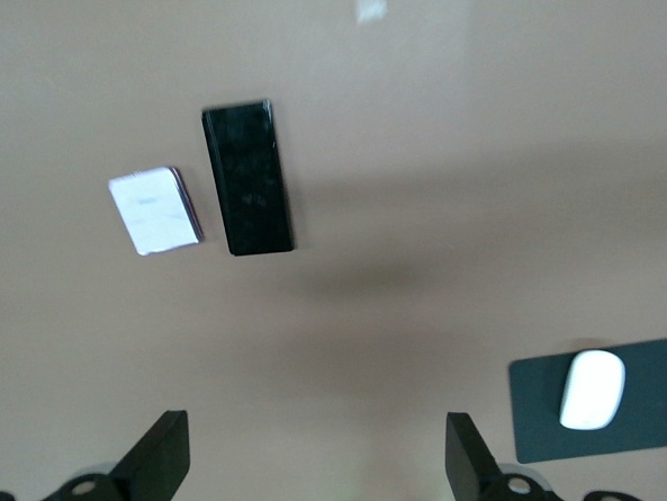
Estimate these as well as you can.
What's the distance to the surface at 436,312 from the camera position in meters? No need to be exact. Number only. 0.50
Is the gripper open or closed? The gripper is open.
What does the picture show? A robot gripper's two dark fingers reach over a beige surface holding a glossy black phone-like slab, a small stack of whitish cards or paper, and a white mouse on a dark pad.
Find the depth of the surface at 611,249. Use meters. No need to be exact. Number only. 0.46
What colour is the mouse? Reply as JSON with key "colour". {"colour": "white"}
